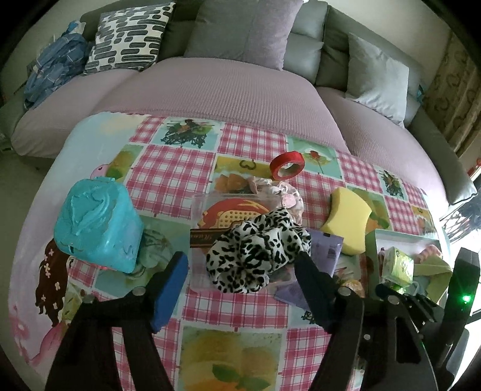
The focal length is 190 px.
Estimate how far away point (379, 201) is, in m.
0.308
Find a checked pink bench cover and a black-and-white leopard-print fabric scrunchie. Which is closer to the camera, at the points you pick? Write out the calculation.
Checked pink bench cover: at (234, 306), depth: about 18.7 cm
Black-and-white leopard-print fabric scrunchie: at (258, 256), depth: about 12.0 cm
Comparison: 12.0 < 18.7
Closer to the camera: black-and-white leopard-print fabric scrunchie
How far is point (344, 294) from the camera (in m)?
0.068
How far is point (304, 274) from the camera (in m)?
0.093
